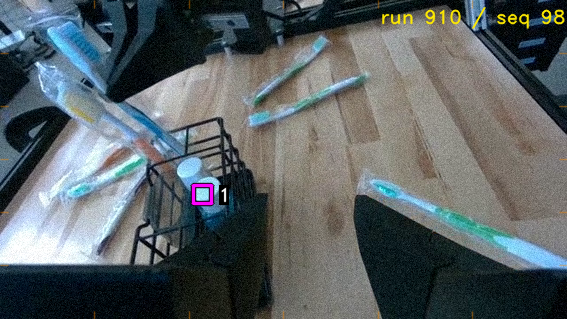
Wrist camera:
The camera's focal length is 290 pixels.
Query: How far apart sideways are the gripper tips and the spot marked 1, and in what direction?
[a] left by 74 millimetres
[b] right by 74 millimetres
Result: [a]
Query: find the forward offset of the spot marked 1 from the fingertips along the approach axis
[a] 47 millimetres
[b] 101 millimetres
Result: [b]
